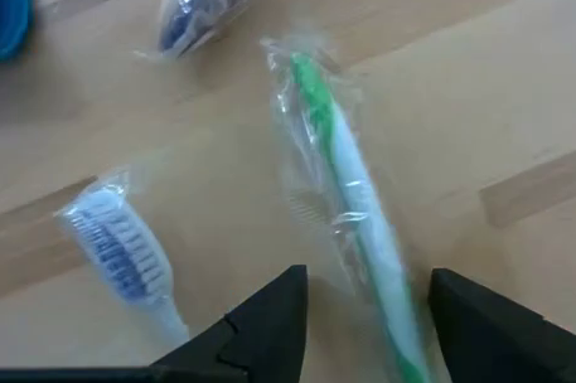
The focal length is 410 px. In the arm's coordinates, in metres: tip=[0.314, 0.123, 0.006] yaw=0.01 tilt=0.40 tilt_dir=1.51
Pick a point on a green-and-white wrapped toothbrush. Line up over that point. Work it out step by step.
Green-and-white wrapped toothbrush: pixel (349, 185)
Spot straight below the gripper: (371, 284)
Offset right in the image ≈ -0.006 m
Offset up in the image ≈ 0.026 m
Image right, in the arm's axes = (cos(yaw), sin(yaw)) = (cos(0.01), sin(0.01)) = (1.000, 0.010)
Image up, in the arm's axes = (-sin(yaw), cos(yaw)) = (-0.010, 1.000)
Move = offset right · image right + offset up · image up = -0.006 · (1.000, 0.010) + 0.026 · (-0.010, 1.000) = (-0.006, 0.026) m
New position = tip + move = (0.314, 0.123) + (-0.006, 0.026) = (0.308, 0.149) m
Distance to move = √((-0.006)² + 0.026²) = 0.027 m
Lined up already (within 0.02 m)? 0.027 ≥ 0.02, so no
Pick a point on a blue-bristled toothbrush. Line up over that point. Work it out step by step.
Blue-bristled toothbrush: pixel (117, 240)
Spot straight below the gripper: (371, 284)
Offset right in the image ≈ -0.059 m
Offset up in the image ≈ 0.013 m
Image right, in the arm's axes = (cos(yaw), sin(yaw)) = (cos(0.01), sin(0.01)) = (1.000, 0.010)
Image up, in the arm's axes = (-sin(yaw), cos(yaw)) = (-0.010, 1.000)
Move = offset right · image right + offset up · image up = -0.059 · (1.000, 0.010) + 0.013 · (-0.010, 1.000) = (-0.059, 0.012) m
New position = tip + move = (0.314, 0.123) + (-0.059, 0.012) = (0.255, 0.135) m
Distance to move = √((-0.059)² + 0.012²) = 0.060 m
Lined up already (within 0.02 m)? 0.060 ≥ 0.02, so no
